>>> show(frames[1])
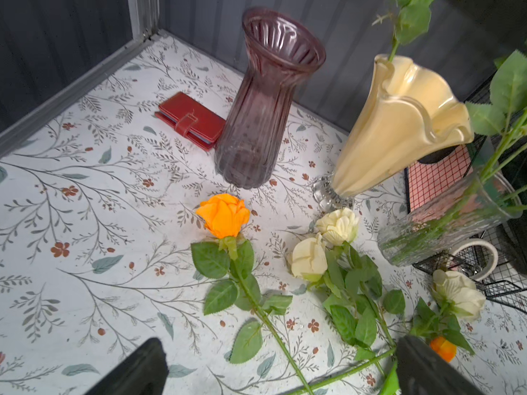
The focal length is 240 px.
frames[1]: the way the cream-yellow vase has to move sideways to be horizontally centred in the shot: left.
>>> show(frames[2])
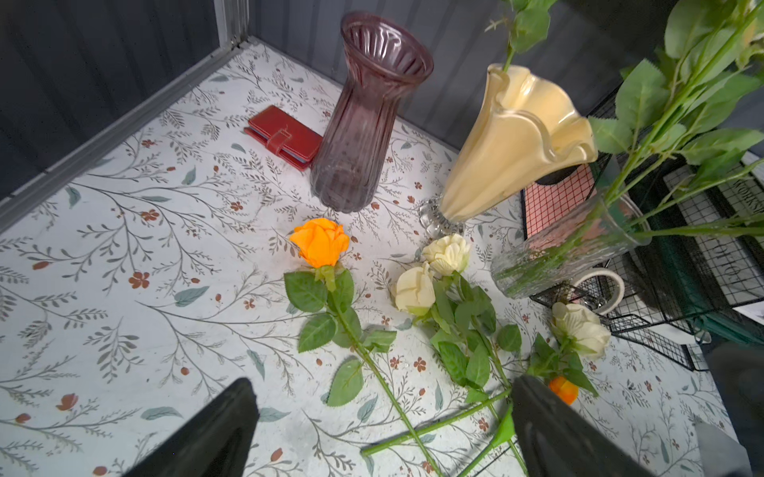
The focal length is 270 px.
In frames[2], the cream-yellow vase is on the right.
